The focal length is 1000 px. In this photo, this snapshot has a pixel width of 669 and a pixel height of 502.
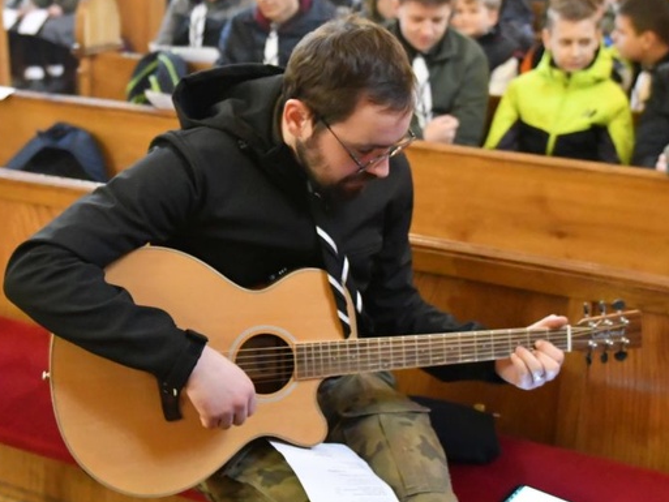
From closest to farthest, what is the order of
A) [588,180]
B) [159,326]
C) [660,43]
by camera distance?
[159,326]
[588,180]
[660,43]

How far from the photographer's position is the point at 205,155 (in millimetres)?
1786

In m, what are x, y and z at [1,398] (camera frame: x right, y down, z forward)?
(-0.73, 0.32, 2.19)

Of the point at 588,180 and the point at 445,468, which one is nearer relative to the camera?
the point at 445,468

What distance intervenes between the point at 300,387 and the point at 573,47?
205 cm

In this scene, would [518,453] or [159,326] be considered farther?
[518,453]

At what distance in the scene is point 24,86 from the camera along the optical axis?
23.1 ft

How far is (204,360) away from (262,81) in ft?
1.81

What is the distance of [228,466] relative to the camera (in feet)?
5.87

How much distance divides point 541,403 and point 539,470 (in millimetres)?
223

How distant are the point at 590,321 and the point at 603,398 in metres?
0.33

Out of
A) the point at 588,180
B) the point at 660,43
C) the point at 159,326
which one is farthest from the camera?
the point at 660,43

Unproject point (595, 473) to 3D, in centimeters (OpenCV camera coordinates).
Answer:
(52, 44, 200)

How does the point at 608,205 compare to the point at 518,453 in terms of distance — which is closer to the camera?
the point at 518,453

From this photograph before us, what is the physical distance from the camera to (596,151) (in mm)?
3423

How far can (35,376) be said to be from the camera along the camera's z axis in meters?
2.30

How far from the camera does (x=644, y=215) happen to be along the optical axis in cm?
273

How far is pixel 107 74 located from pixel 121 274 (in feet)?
9.80

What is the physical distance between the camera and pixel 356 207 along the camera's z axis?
1.92m

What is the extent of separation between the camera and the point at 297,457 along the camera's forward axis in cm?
174

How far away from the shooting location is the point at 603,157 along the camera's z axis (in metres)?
3.41

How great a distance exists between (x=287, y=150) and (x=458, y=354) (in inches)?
19.0

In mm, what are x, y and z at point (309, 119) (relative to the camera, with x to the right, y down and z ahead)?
(-43, -228, 1734)
